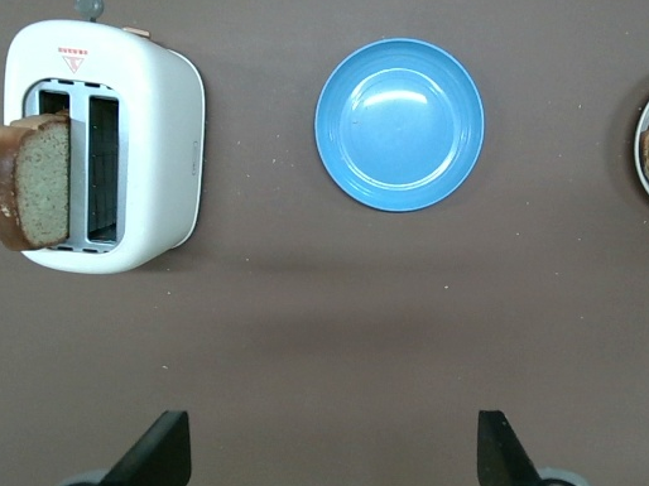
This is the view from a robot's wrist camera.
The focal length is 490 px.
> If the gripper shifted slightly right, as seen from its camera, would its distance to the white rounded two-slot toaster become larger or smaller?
larger
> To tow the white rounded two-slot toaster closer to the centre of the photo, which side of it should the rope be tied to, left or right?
right
